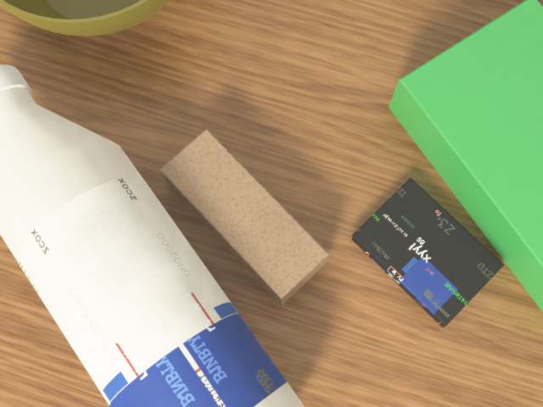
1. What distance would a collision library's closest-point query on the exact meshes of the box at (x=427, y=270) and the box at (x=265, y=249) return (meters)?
0.019 metres
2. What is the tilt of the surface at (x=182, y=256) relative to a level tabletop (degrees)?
57°
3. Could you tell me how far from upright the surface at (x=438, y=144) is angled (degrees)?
0°
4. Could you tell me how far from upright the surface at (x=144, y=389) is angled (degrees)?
67°
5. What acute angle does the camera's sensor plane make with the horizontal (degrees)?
15°
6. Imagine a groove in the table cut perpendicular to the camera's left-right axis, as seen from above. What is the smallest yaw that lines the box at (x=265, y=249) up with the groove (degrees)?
40°
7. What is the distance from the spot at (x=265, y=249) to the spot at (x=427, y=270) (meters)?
0.083 metres
